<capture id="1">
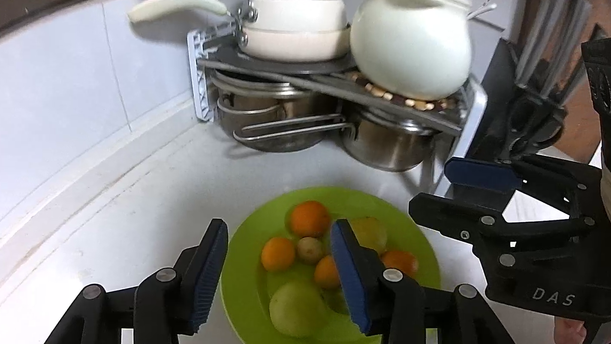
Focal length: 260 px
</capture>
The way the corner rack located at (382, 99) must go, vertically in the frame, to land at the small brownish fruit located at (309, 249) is down.
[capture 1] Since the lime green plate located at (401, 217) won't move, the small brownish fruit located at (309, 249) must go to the right in the image to meet it.
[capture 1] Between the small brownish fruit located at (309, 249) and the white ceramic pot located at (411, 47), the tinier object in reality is the small brownish fruit.
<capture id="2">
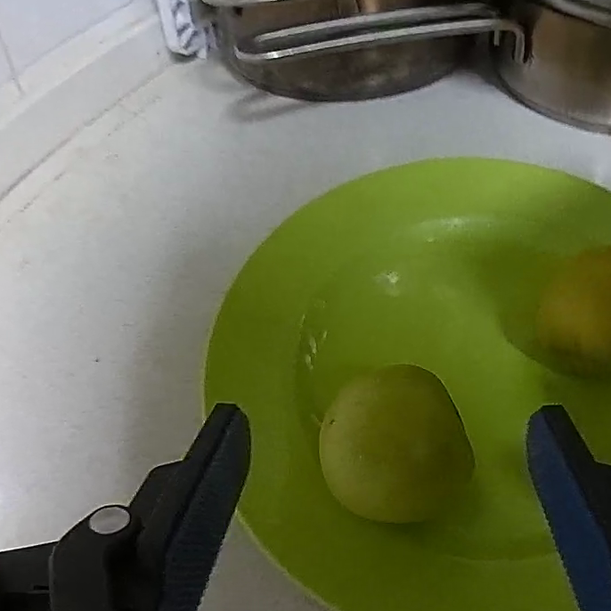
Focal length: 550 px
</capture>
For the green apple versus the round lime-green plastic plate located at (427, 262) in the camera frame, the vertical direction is down.
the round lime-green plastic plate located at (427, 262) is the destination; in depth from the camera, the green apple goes farther
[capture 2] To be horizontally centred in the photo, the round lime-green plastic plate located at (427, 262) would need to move left.
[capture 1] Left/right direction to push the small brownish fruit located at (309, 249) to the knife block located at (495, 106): right.
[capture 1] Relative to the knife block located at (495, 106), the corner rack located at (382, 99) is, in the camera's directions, 136 millimetres to the left, 4 millimetres up and 45 millimetres forward.
